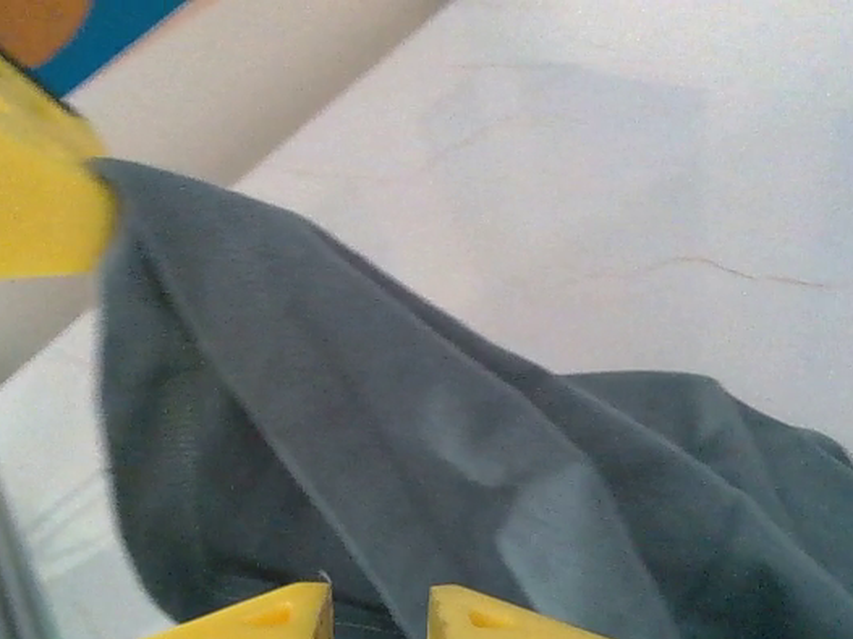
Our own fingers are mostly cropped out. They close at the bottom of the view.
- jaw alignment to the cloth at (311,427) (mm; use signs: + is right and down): -14, -5
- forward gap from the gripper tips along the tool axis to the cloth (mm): 46
